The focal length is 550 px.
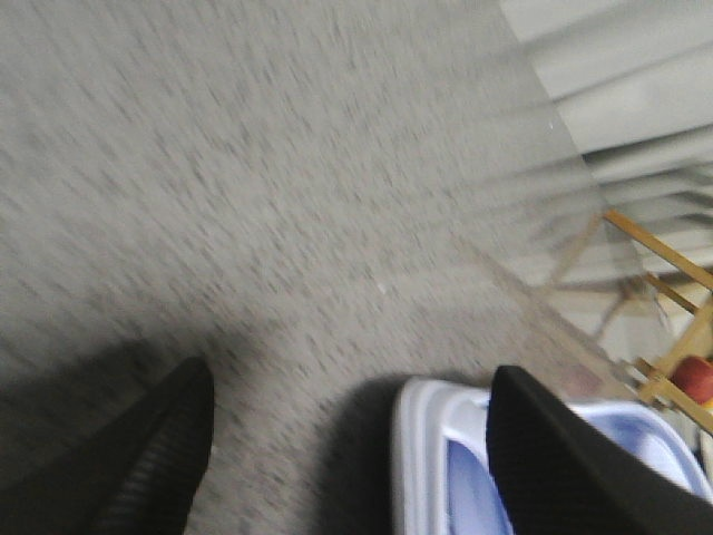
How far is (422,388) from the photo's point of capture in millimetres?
207

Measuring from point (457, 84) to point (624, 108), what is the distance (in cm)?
43.0

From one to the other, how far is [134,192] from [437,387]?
0.133 m

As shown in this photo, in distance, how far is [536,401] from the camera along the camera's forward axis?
0.097 m

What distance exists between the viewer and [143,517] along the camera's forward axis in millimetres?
76

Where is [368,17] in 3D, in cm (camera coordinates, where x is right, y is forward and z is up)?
(0.5, 26.9, 11.1)

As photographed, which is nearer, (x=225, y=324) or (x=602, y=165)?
(x=225, y=324)

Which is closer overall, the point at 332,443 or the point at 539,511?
the point at 539,511

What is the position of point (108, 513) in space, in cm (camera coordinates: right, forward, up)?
(-2.9, 6.4, -3.1)

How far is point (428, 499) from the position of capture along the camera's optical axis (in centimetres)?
16.6

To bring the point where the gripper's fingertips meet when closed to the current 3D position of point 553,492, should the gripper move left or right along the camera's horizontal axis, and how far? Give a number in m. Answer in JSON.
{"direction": "right", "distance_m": 0.031}

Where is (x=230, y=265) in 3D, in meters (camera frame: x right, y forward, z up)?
(-0.038, 0.163, -0.006)

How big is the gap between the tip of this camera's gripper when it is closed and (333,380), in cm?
8.1

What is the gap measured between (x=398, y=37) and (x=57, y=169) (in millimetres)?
217

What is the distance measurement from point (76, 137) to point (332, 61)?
0.129 metres

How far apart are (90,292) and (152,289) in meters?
0.016

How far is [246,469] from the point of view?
155 mm

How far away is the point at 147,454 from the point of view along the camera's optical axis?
78mm

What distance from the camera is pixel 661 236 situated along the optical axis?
114.6 centimetres

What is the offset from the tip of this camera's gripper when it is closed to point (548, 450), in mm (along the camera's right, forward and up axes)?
(31, -28, 0)

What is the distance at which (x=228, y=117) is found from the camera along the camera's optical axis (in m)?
0.173

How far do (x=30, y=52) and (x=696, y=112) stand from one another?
2.502 ft

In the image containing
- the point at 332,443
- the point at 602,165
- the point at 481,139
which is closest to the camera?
the point at 332,443

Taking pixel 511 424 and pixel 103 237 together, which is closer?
pixel 511 424

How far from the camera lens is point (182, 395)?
3.68 inches

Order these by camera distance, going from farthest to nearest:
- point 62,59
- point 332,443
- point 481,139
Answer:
point 481,139 → point 332,443 → point 62,59

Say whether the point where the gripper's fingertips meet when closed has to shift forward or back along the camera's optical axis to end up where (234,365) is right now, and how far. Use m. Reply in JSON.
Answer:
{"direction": "forward", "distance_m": 0.041}
